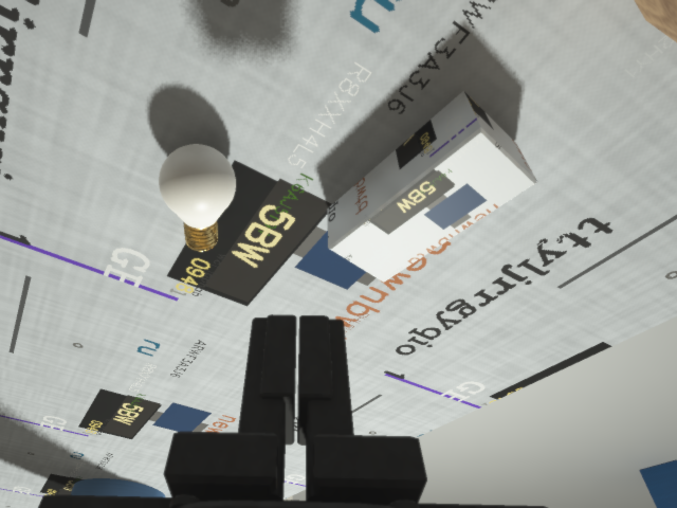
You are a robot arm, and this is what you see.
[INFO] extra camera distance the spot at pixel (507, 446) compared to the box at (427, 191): 2181 millimetres.
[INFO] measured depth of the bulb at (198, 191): 130 millimetres.
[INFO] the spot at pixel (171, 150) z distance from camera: 146 millimetres.
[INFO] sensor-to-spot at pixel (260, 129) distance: 142 millimetres.
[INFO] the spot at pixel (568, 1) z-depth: 120 millimetres.
